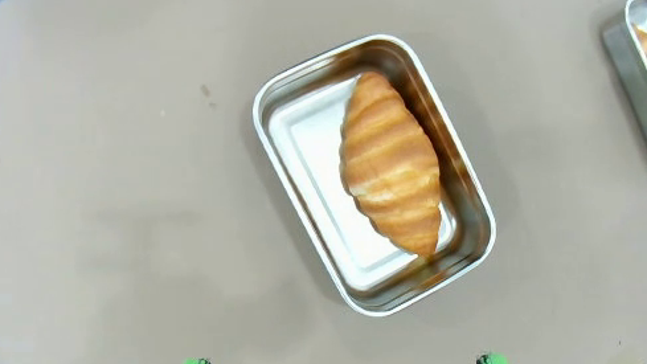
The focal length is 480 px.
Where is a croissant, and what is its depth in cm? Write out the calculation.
Pixel: (389, 160)
Endpoints: (348, 104), (437, 240)
Size in pixels = √((437 − 348)² + (240 − 104)²) = 163 px
Actual size ≈ 12.4 cm
Distance from the camera = focal length × actual size / size in pixels = 480 × 12.4 / 163 = 36.5 cm
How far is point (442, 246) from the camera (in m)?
0.383
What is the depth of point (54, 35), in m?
0.337
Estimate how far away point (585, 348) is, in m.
0.421
